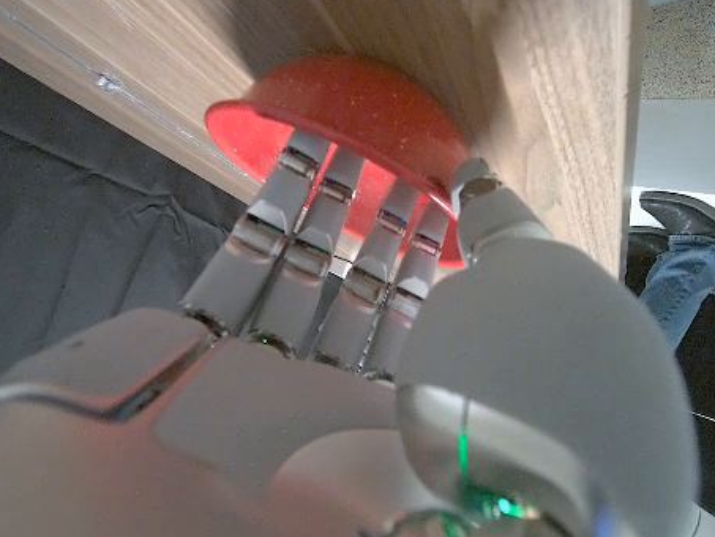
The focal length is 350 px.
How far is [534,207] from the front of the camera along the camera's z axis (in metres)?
0.231

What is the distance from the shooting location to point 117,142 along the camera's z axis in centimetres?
63.4

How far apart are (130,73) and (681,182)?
4.855 ft

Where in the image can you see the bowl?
[338,116]

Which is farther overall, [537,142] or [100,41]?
[100,41]

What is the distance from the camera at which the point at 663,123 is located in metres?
1.139

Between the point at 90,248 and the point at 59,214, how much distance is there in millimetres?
68

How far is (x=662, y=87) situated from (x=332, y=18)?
4.681ft

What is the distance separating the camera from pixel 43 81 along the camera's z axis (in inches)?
21.09

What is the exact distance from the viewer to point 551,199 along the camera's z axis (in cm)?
21.1

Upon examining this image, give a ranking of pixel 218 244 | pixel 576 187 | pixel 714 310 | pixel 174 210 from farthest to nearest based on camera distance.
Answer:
1. pixel 714 310
2. pixel 218 244
3. pixel 174 210
4. pixel 576 187

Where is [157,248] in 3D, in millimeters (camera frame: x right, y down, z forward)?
(-398, -35, 714)

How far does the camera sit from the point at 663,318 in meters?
1.101

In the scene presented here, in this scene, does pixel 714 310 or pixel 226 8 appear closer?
pixel 226 8

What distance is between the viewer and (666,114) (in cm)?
113.6

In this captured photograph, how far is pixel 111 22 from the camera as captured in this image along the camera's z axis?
0.254 metres

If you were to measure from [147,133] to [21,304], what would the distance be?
1.108 ft

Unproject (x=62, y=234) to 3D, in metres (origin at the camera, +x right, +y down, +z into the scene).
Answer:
(-0.496, -0.052, 0.610)
